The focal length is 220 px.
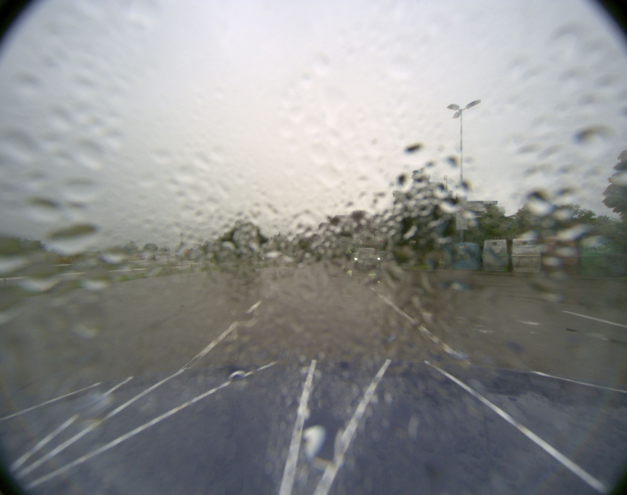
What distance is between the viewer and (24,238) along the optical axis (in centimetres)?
4353

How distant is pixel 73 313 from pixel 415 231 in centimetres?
1798

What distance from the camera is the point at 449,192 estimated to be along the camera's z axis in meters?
17.6

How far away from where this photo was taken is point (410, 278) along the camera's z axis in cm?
1127

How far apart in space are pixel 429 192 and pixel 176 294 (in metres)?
17.9

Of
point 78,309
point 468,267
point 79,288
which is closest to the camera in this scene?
point 78,309

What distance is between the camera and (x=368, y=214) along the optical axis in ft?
217

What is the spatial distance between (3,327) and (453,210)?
2245cm

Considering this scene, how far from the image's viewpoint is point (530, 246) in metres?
10.6

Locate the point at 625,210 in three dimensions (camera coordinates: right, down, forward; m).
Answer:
(15.91, -2.04, 11.29)

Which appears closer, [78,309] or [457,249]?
[78,309]

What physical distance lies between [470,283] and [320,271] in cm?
928

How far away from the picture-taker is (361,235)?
206ft

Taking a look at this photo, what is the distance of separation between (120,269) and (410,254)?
41898mm

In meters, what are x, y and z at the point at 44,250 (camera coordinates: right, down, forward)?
(-48.01, 0.03, 39.12)

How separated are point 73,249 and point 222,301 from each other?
202 feet

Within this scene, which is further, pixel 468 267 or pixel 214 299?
pixel 468 267

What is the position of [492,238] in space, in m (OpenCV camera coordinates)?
(10.51, -0.67, 13.02)

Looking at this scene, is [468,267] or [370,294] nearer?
[370,294]

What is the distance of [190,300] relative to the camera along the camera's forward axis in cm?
744

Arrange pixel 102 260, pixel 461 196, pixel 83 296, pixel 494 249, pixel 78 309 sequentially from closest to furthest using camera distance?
pixel 78 309
pixel 83 296
pixel 494 249
pixel 461 196
pixel 102 260

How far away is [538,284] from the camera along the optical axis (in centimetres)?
1036

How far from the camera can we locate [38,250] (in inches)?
1672
